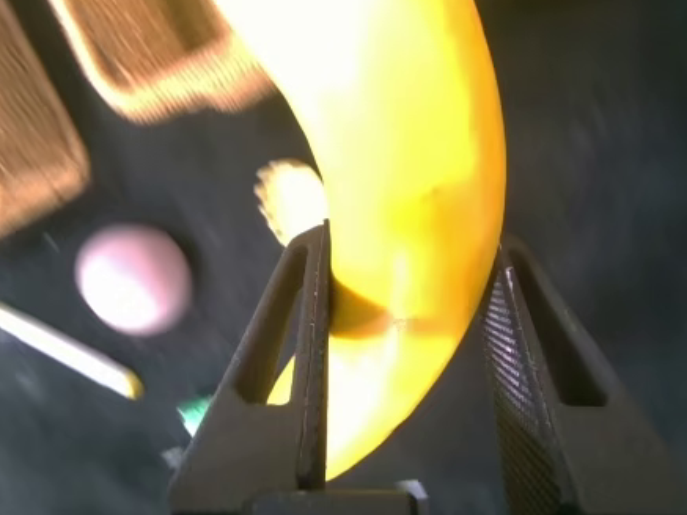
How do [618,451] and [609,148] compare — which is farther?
[609,148]

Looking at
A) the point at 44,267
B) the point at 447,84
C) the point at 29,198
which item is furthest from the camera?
the point at 44,267

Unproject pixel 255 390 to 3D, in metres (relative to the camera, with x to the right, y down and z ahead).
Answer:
(-0.015, 0.022, 0.085)

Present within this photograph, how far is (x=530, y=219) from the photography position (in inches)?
9.55

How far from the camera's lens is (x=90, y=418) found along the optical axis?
0.466 metres

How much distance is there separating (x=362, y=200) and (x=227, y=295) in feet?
0.866

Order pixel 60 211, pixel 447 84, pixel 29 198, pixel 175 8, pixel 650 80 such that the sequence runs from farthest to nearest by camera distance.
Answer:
pixel 60 211 > pixel 29 198 > pixel 175 8 > pixel 650 80 > pixel 447 84

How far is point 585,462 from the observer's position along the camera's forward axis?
6.7cm

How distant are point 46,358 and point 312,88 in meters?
0.474

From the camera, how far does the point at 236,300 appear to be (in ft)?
1.125

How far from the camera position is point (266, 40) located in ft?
0.292

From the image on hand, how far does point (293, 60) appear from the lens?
88mm

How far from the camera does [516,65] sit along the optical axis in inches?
8.79

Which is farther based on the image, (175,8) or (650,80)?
(175,8)

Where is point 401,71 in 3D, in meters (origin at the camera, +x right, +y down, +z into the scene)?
(0.010, -0.030, 0.083)

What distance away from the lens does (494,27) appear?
222 mm

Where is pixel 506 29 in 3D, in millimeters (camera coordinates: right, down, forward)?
(71, -100, 221)

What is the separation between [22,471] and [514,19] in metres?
0.627

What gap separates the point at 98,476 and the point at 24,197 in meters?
0.294

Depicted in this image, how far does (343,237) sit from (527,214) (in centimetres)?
16.4

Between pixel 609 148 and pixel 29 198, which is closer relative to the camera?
pixel 609 148

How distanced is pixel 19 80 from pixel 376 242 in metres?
0.321

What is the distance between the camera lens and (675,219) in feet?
0.706
